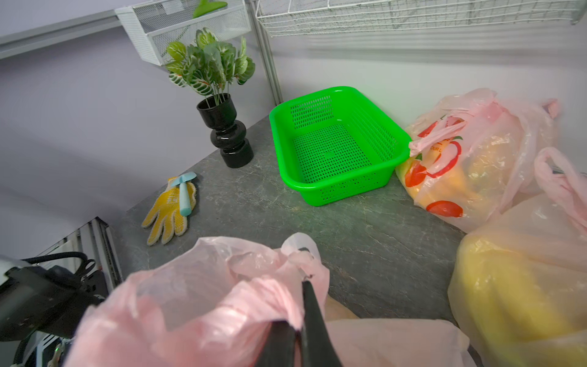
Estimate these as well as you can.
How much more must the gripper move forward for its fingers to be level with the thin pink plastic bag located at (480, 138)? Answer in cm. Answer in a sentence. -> Projected onto the approach axis, the distance from the fingertips to the thin pink plastic bag located at (480, 138) comes to 25.1 centimeters.
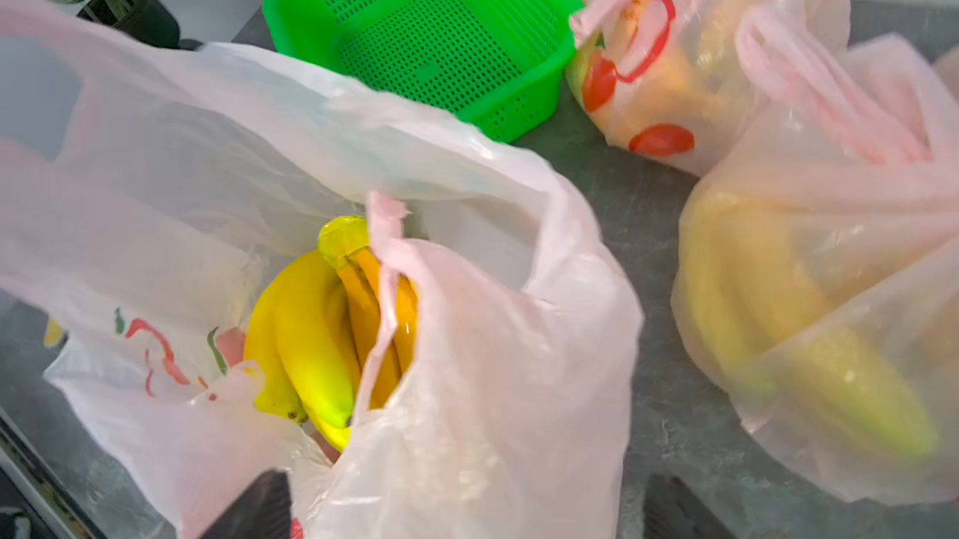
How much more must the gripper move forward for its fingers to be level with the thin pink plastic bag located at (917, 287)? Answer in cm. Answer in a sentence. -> Projected onto the approach axis, the distance from the fingertips to the thin pink plastic bag located at (917, 287) comes to 13.1 centimeters.
